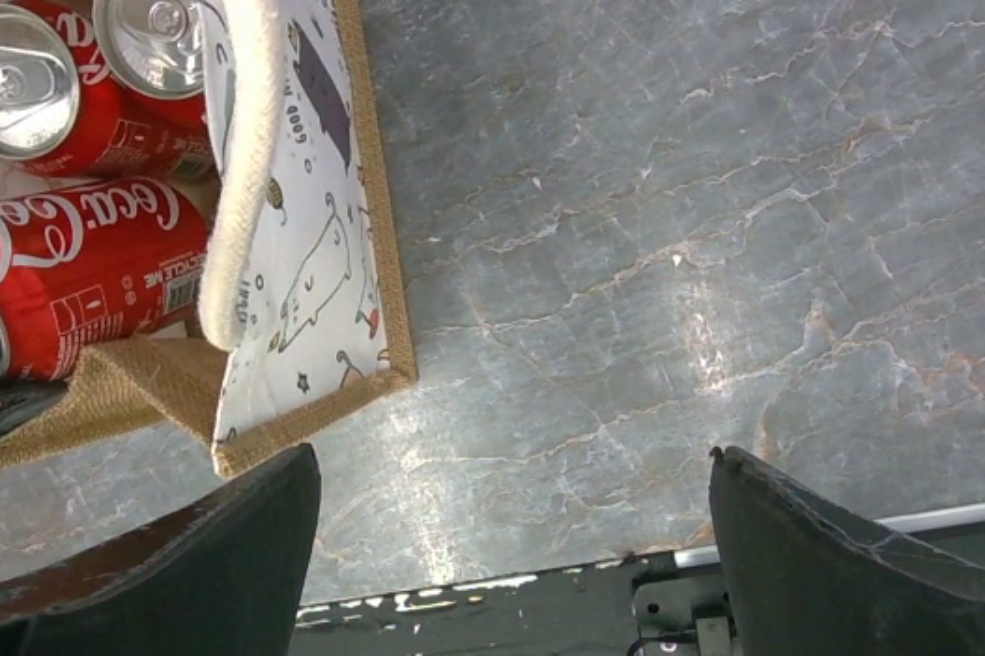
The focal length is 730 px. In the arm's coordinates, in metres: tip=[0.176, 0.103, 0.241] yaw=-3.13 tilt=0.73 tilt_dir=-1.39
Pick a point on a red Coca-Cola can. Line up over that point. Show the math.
Red Coca-Cola can: at (38, 277)
Where the gripper would land: (584, 347)
Offset right in the picture ≈ -0.169 m
Offset up in the picture ≈ 0.039 m
Picture right, in the arm's axes = (cos(yaw), sin(yaw)) = (cos(-3.13), sin(-3.13)) = (-1.000, -0.012)
Picture up, in the arm's axes = (-sin(yaw), cos(yaw)) = (0.012, -1.000)
Move = offset right * picture right + offset up * picture up = -0.169 * (-1.000, -0.012) + 0.039 * (0.012, -1.000) = (0.169, -0.037) m
Target = tip + move = (0.176, 0.103) + (0.169, -0.037) = (0.345, 0.066) m
Distance to move = sqrt(0.169^2 + (-0.037)^2) = 0.173 m
Lined up before the move (within 0.02 m)? 0.173 >= 0.02, so no
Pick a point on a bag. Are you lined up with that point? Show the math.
Bag: at (133, 384)
Where the gripper would land: (584, 347)
Offset right in the picture ≈ -0.144 m
Offset up in the picture ≈ 0.003 m
Picture right, in the arm's axes = (cos(yaw), sin(yaw)) = (cos(-3.13), sin(-3.13)) = (-1.000, -0.012)
Picture up, in the arm's axes = (-sin(yaw), cos(yaw)) = (0.012, -1.000)
Move = offset right * picture right + offset up * picture up = -0.144 * (-1.000, -0.012) + 0.003 * (0.012, -1.000) = (0.144, -0.001) m
Target = tip + move = (0.176, 0.103) + (0.144, -0.001) = (0.320, 0.102) m
Distance to move = sqrt(0.144^2 + (-0.001)^2) = 0.144 m
Lined up (within 0.02 m)? 0.144 >= 0.02, so no
